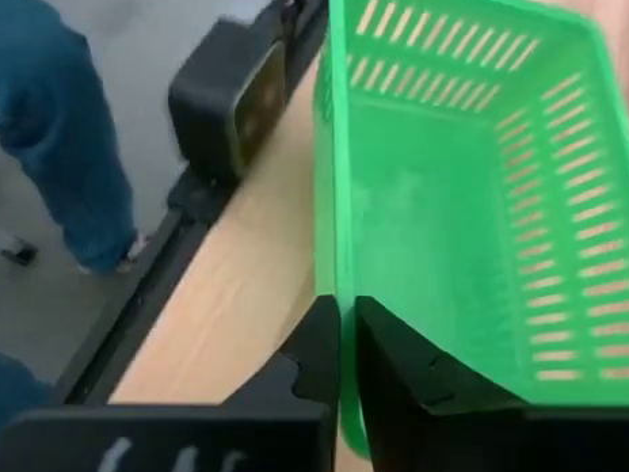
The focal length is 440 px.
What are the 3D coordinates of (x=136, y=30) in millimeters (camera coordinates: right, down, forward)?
(-425, -489, 1032)

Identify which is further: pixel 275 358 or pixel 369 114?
pixel 369 114

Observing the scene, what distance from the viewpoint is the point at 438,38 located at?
0.174 m

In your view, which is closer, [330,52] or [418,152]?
[330,52]

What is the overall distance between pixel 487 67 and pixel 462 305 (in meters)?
0.099

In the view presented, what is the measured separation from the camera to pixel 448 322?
0.173 m

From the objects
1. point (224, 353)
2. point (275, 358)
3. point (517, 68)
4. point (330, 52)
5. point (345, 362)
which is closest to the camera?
point (275, 358)

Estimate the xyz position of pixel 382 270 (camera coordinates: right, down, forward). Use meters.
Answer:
(0.027, 0.014, 0.175)

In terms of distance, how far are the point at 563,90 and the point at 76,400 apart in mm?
213

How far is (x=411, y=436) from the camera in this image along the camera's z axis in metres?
0.062

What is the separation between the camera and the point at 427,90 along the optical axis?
196 millimetres

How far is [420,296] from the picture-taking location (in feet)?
0.572

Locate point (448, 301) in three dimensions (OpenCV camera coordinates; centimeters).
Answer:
(5.3, 2.6, 17.6)

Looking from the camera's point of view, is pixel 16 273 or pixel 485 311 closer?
pixel 485 311

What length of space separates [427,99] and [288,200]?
7.8cm

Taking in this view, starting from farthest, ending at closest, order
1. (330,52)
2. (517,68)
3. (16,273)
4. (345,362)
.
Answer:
(16,273), (517,68), (330,52), (345,362)

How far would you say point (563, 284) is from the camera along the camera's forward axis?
162 mm

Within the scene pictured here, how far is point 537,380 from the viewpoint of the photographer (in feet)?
0.538

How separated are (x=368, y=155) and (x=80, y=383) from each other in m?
0.141

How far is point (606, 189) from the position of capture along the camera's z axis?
0.497 ft

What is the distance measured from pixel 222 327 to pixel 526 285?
0.394ft

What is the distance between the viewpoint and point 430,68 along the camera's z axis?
0.186m
